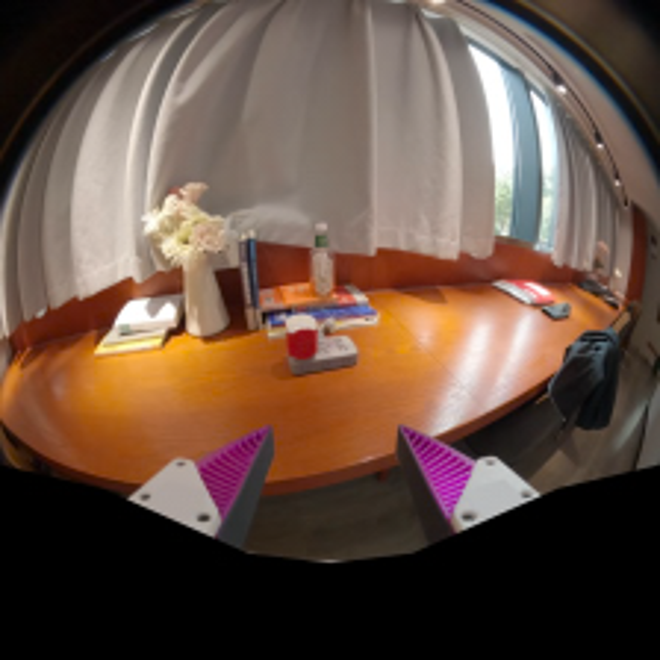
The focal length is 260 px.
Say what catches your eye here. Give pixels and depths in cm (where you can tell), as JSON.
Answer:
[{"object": "curved wooden desk", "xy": [413, 369], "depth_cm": 51.6}, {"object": "open book", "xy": [137, 322], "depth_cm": 57.7}, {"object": "dark bag", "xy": [590, 378]}, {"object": "window", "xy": [525, 142]}, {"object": "red cup", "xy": [302, 343], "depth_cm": 47.2}]

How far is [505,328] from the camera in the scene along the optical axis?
0.66 meters

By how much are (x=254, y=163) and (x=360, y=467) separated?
78.0cm

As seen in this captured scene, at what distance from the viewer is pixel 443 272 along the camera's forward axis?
3.117ft

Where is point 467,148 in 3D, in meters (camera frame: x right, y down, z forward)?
(0.456, -0.603, 0.601)

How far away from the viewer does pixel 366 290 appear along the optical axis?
0.90 meters

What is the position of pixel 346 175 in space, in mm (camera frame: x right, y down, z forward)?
(43, -423, 618)

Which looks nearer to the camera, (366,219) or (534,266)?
(366,219)

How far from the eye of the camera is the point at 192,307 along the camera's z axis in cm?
60.2

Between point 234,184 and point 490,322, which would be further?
point 490,322

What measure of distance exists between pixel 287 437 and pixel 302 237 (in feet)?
1.87

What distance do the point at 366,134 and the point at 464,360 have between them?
0.63 meters

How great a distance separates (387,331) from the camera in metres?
0.65

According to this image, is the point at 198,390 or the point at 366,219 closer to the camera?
the point at 198,390

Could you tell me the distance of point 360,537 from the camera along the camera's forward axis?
0.74 meters

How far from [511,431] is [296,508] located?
857mm

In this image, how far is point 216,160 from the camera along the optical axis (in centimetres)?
56.7

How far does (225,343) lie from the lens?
608 mm
